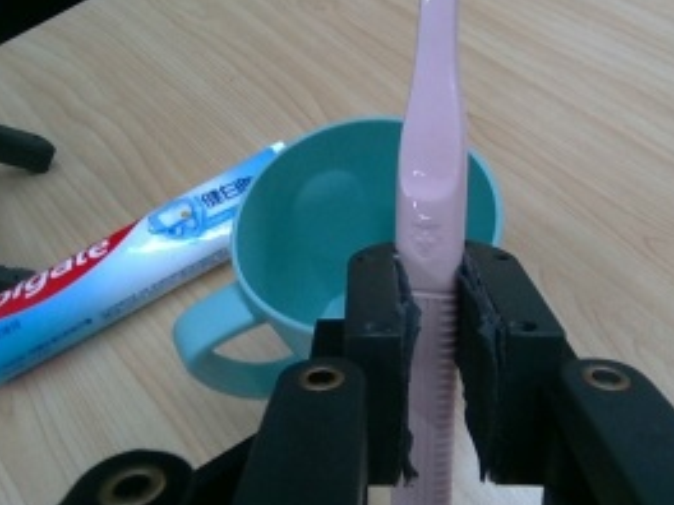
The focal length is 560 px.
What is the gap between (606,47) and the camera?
34.2 centimetres

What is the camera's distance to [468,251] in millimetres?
100

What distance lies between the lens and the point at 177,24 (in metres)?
0.431

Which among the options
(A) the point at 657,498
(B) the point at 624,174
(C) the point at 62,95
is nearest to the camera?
(A) the point at 657,498

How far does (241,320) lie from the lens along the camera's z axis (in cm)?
17.6

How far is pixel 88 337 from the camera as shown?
0.957 ft

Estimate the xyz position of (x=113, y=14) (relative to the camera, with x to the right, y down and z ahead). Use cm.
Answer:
(-17.5, -18.8, 45.2)

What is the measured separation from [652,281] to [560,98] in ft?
0.426

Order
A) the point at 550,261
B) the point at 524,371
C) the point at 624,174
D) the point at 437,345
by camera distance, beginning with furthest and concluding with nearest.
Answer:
the point at 624,174
the point at 550,261
the point at 437,345
the point at 524,371

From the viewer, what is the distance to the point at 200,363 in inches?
7.25

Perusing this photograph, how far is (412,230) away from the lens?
0.095 metres

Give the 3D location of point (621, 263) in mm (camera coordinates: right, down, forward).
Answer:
(139, 6, 261)

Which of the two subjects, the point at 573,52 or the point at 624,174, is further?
the point at 573,52

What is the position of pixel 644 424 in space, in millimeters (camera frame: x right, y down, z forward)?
(34, 19, 59)

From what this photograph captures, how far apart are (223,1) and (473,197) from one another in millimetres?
332

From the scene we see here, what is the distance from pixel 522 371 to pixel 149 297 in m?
0.242

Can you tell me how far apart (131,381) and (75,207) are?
0.418 ft

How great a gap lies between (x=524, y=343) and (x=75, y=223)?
1.051 ft

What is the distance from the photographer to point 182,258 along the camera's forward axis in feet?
0.930

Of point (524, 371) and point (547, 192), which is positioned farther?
point (547, 192)

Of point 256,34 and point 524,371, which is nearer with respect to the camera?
point 524,371

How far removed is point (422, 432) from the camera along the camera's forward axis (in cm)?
10.0

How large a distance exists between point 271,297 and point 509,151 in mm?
176
